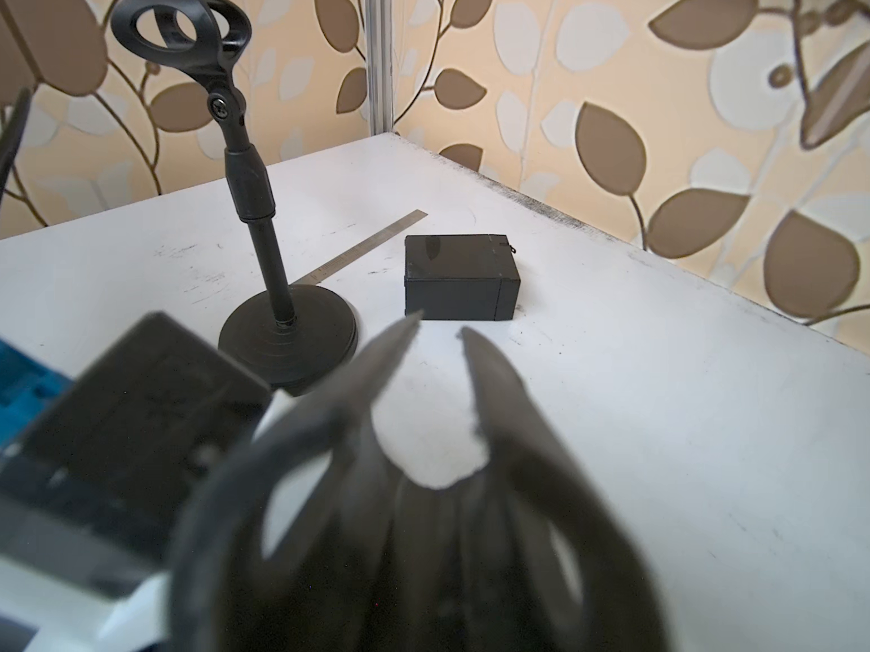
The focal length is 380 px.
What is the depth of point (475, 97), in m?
0.557
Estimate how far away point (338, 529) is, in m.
0.080
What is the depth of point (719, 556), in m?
0.218
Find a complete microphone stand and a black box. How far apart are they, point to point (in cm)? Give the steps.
Complete microphone stand: at (290, 333), depth ≈ 31.9 cm
Black box: at (462, 279), depth ≈ 33.0 cm
Gap across the image ≈ 15.3 cm
Depth gap = 33.0 - 31.9 = 1.1 cm
Total distance = √(gap across the image² + depth gap²) = √(15.3² + 1.1²) = 15.3 cm
